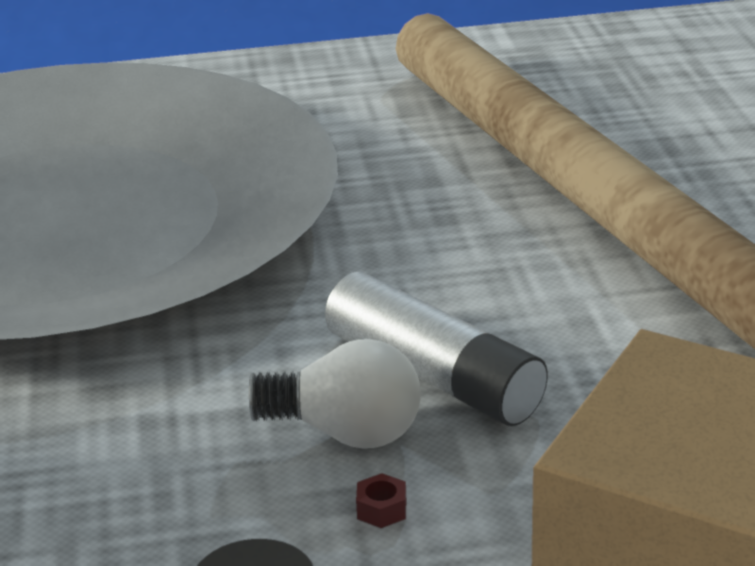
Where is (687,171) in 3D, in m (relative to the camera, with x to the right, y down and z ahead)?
(0.112, -0.040, 0.565)

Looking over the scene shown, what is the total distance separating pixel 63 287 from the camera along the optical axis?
505 millimetres

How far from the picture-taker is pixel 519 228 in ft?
1.753

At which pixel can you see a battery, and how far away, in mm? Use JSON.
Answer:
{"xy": [441, 347], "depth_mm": 442}

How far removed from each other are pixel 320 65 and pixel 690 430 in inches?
14.46

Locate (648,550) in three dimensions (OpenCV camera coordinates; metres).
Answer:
(0.054, 0.053, 0.312)

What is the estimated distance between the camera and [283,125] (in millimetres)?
573

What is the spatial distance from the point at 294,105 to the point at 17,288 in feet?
0.436

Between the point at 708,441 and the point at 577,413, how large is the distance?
0.028 m

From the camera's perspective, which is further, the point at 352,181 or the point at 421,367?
the point at 352,181

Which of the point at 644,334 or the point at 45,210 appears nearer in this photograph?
the point at 644,334

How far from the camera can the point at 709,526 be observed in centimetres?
30.1

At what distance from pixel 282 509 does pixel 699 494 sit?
13.9cm

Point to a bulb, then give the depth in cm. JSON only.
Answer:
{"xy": [344, 394], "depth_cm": 41.6}

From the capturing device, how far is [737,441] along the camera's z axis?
32.0 cm

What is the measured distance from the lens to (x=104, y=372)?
0.470 meters

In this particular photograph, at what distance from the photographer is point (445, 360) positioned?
44.0cm

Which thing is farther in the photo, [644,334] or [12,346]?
[12,346]

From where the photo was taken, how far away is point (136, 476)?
0.427m
